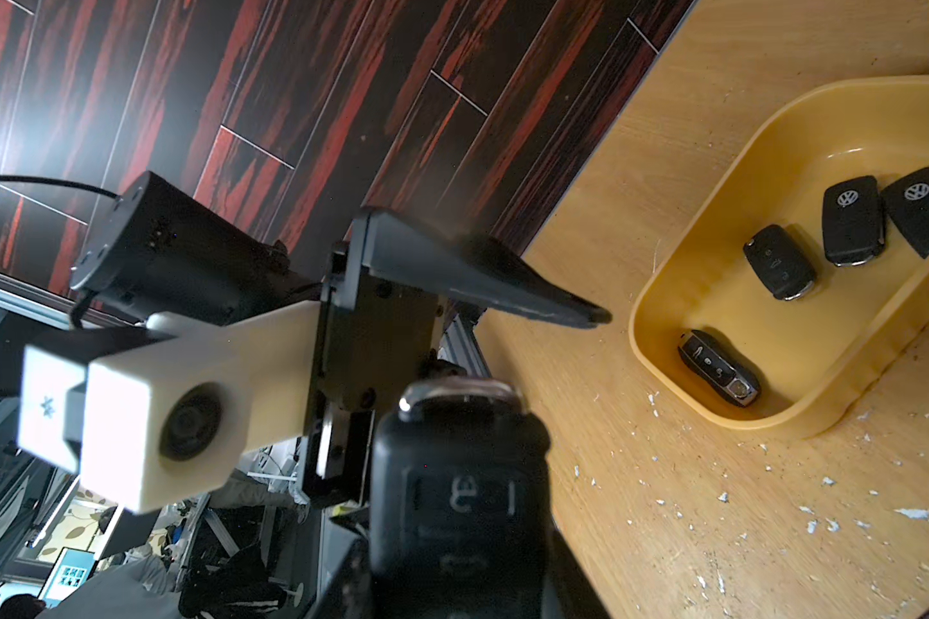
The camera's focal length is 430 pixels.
fingers to the black car key at (855, 223) forward along the approach axis - 25.1 centimetres
claw tip to the tray at (885, 126) distance - 43.8 centimetres
L/R of the black car key at (855, 223) w.r.t. gripper - Right
